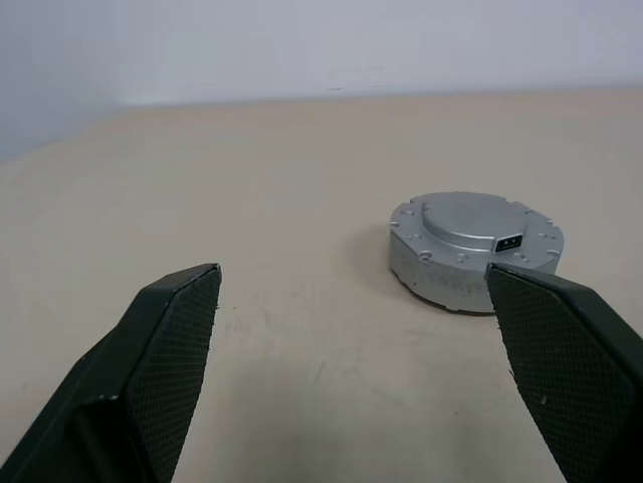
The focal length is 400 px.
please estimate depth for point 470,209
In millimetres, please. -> Depth: 206 mm.
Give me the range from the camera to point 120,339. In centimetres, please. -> That's 6.3 cm.
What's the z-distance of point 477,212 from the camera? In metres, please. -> I'd estimate 0.204 m.
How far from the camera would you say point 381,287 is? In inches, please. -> Estimated at 8.4 in.
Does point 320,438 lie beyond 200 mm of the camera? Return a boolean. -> False
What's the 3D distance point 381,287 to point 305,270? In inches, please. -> About 1.8 in, straight-line.
